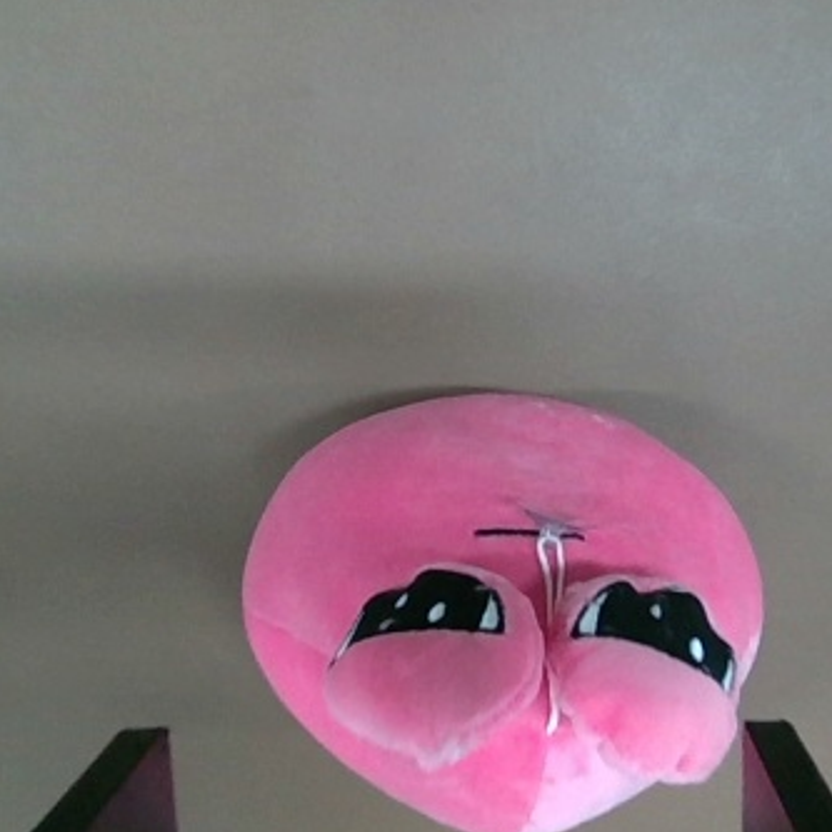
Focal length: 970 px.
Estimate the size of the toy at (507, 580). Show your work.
Actual size: about 14.4 cm
Edge pixels: (445, 823), (555, 399)
Size in pixels = sqrt((555 - 445)^2 + (823 - 399)^2) = 438 px
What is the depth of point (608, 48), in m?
0.39
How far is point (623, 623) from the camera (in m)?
0.26
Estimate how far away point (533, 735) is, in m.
0.27
